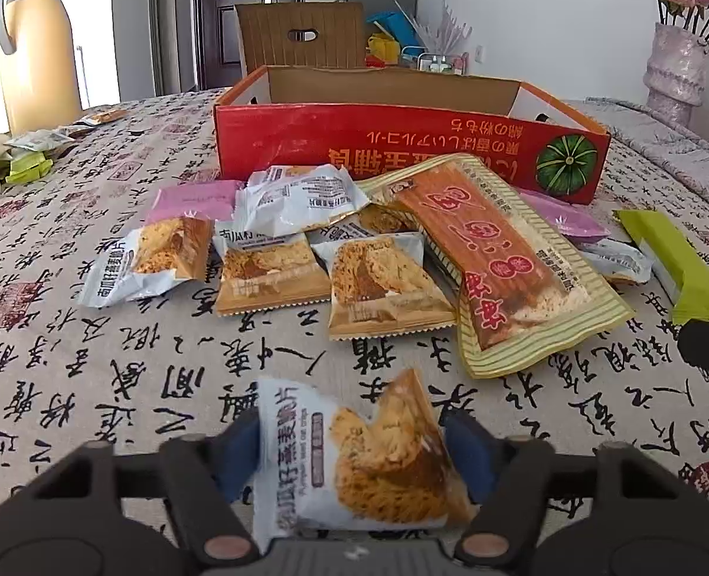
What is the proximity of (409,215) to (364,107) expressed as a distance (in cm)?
10.3

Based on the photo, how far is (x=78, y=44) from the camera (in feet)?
6.607

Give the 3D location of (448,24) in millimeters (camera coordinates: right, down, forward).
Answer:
(511, -1464, 2094)

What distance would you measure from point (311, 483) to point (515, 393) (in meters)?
0.104

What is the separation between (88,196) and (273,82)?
0.263 m

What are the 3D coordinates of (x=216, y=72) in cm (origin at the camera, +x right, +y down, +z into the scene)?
(-144.1, -228.2, 410.1)

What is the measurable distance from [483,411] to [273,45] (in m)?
1.220

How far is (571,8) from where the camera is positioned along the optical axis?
41.99 inches

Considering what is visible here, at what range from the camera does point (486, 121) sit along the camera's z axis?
0.306 metres

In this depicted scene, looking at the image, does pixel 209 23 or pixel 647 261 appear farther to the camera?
pixel 209 23

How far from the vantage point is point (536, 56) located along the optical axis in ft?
4.355

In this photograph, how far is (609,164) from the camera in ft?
1.534

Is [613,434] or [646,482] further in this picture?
[613,434]

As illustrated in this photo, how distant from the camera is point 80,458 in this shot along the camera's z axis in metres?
0.077

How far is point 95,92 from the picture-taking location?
87.95 inches

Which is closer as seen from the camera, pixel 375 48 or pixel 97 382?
pixel 97 382

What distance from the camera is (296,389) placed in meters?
0.138

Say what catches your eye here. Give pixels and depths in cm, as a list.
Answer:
- small snack packet (355, 464): 11.6 cm
